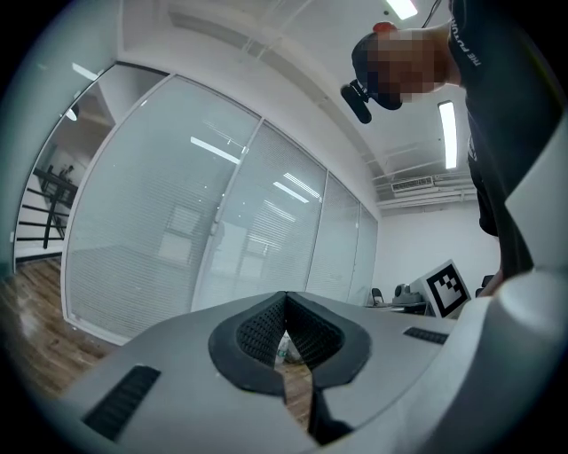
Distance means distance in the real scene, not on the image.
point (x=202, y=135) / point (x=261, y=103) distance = 85 cm
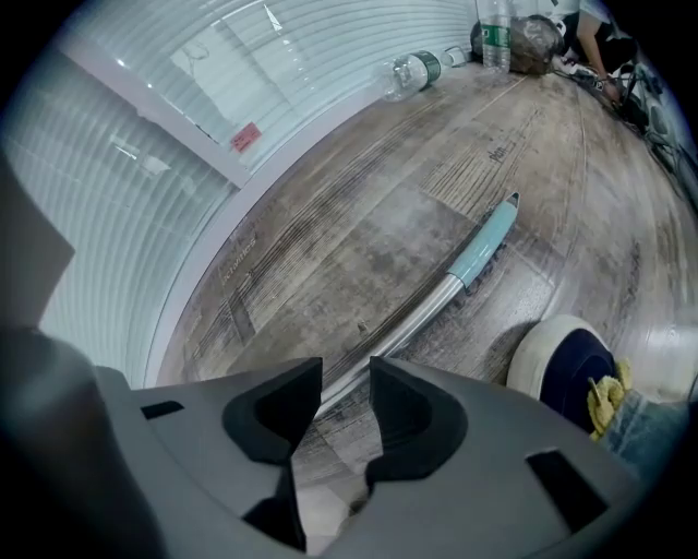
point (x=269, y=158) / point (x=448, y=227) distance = 31 cm
